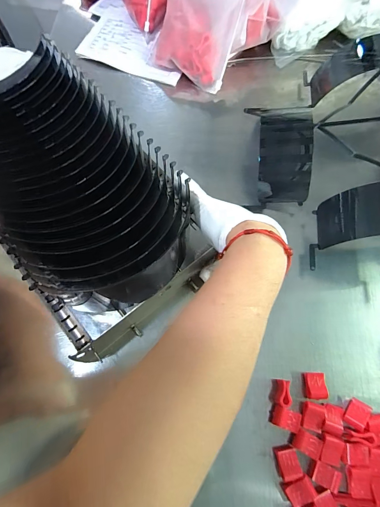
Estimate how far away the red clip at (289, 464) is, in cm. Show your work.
Edge pixels: (281, 446), (294, 481)
Physical size ≈ 3.8 cm
Apparent size = √((294 - 281)² + (481 - 446)²) = 37 px
Focal length ≈ 280 px
Distance = focal length · physical size / apparent size = 280 · 3.8 / 37 = 28.8 cm
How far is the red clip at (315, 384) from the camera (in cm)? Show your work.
Edge pixels: (315, 372), (315, 400)
Physical size ≈ 3.1 cm
Apparent size = 400 - 372 = 28 px
Distance = focal length · physical size / apparent size = 280 · 3.1 / 28 = 31.0 cm
